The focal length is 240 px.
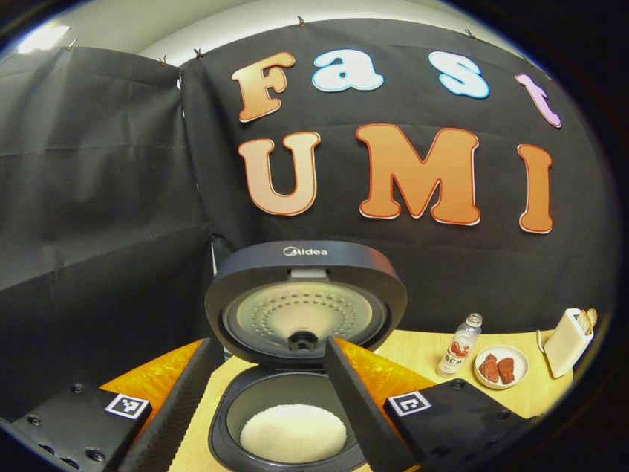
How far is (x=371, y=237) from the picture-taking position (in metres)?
0.743

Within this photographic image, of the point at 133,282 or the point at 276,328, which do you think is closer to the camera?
the point at 276,328

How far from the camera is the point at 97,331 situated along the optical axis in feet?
1.447

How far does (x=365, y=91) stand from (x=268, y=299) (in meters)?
0.757

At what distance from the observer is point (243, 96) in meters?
0.806

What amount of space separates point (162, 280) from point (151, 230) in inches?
8.84

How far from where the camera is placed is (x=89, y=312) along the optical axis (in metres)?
0.425

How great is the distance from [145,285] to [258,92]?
0.949 meters

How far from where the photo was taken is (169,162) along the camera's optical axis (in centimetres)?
80.7

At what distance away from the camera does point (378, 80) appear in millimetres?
607

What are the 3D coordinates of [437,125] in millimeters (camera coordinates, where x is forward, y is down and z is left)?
(570, -364, -386)

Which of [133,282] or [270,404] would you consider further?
[133,282]

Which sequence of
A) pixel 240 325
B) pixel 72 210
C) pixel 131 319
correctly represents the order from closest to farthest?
1. pixel 240 325
2. pixel 72 210
3. pixel 131 319

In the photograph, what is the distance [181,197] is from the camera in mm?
863

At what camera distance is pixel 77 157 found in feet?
1.345

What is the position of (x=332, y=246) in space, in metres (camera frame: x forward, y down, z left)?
(0.217, 0.011, -0.016)

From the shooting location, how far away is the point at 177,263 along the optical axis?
32.38 inches

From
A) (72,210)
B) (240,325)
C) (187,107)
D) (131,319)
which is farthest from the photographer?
(187,107)

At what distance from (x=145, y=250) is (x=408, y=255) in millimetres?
876

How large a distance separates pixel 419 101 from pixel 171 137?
3.209 ft

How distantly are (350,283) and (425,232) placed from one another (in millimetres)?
550

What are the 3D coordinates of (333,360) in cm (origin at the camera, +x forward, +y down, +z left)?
(12.7, 8.4, -1.6)

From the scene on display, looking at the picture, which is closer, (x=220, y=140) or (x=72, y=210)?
(x=72, y=210)
